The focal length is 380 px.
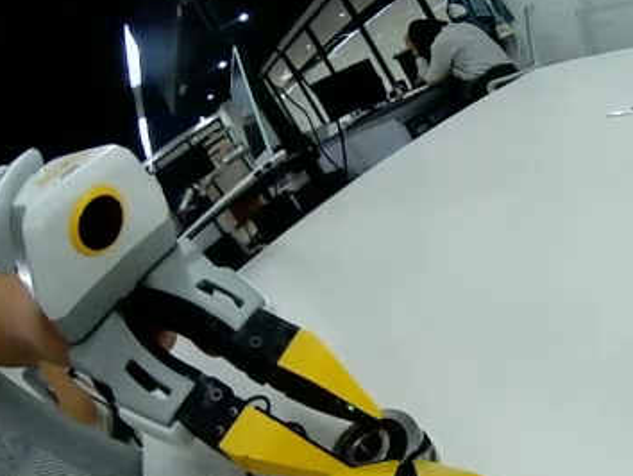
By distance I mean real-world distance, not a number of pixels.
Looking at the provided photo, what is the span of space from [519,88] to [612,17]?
1.811 feet

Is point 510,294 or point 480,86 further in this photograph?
point 480,86

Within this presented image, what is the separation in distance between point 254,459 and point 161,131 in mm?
5005

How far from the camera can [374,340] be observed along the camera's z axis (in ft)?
0.74

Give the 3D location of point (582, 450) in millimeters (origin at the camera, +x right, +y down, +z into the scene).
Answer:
(85, 69, 87)

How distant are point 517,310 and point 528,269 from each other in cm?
3.6

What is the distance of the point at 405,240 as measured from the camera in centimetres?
33.3

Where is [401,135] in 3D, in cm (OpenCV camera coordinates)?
(46.5, -59.7, 207.5)

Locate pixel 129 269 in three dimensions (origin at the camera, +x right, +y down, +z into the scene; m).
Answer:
(-0.071, 0.010, 0.131)

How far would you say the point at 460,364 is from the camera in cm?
16.2

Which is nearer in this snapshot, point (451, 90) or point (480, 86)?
point (480, 86)

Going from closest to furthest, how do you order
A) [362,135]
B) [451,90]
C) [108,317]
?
[108,317] → [451,90] → [362,135]

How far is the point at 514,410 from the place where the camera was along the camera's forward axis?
0.395 feet

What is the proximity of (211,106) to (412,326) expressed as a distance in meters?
5.04

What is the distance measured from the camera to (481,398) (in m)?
0.14

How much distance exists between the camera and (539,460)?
0.10 metres

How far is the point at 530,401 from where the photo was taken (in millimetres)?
119

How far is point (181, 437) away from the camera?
4.95 inches

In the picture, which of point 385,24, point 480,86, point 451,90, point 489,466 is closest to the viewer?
point 489,466

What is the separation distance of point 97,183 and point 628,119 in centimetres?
44.2

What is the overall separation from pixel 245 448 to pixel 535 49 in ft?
7.92

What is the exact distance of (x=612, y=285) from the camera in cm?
13.8

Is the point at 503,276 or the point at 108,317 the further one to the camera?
the point at 503,276
